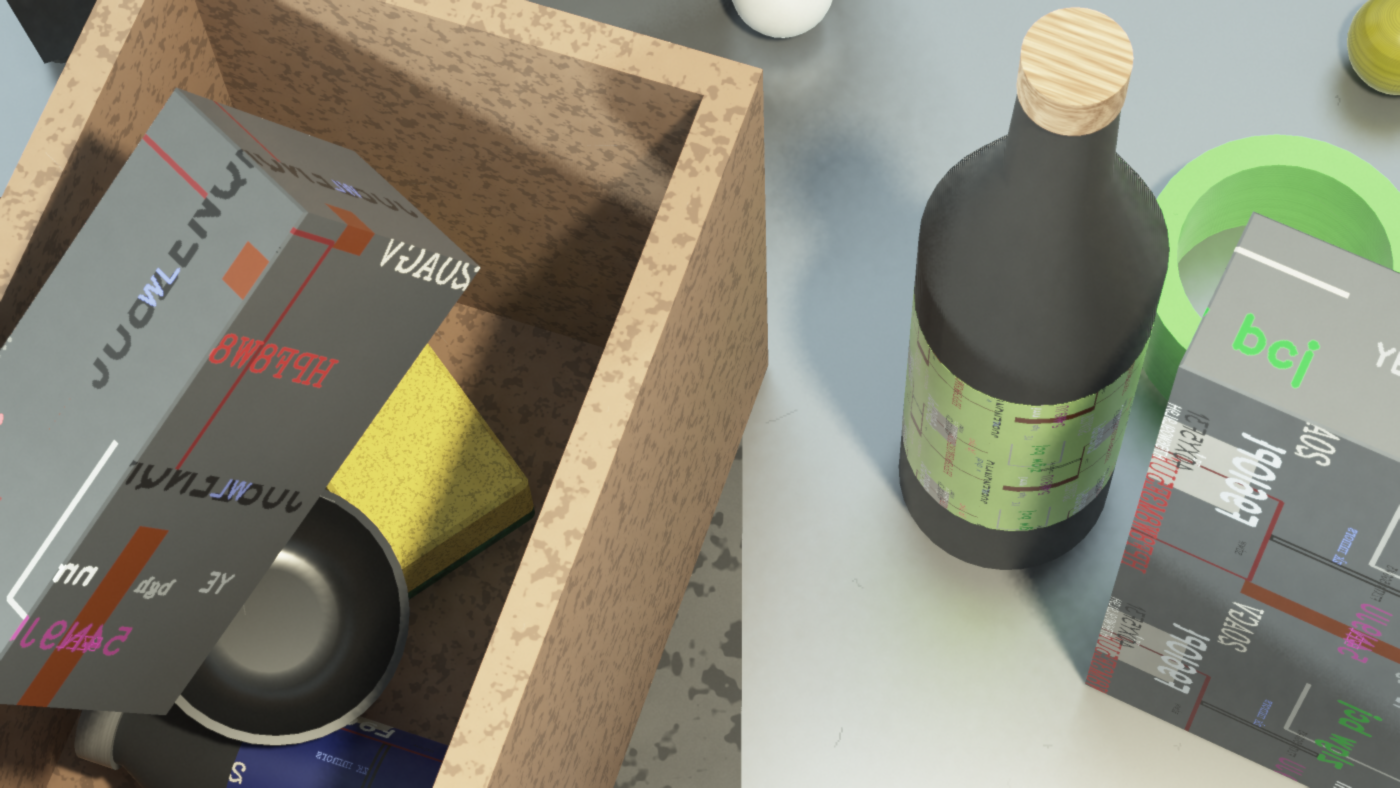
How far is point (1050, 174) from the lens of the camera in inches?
32.72

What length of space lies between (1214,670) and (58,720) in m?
0.39

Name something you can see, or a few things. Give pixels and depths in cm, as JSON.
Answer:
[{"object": "bottle", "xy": [1032, 311], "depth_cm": 87.8}]

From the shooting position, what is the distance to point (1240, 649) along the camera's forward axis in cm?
94.4

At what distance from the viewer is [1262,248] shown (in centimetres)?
80.0

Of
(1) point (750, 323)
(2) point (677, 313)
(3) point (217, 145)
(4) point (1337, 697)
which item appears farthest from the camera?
(1) point (750, 323)

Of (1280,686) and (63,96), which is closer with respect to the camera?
(63,96)

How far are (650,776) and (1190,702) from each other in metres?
0.19

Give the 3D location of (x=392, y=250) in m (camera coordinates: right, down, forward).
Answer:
(-0.084, -0.039, 0.815)

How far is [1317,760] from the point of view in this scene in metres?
1.00

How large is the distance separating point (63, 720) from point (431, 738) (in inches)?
5.00

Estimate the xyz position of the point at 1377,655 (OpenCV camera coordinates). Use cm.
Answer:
(20.3, 7.8, 89.5)

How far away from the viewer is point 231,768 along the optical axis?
98.0cm

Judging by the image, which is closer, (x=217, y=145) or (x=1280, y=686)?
(x=217, y=145)

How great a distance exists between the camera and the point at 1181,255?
1.10m

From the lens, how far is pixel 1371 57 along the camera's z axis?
110.5cm

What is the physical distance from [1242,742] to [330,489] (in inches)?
12.85

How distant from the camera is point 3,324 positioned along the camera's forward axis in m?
0.88
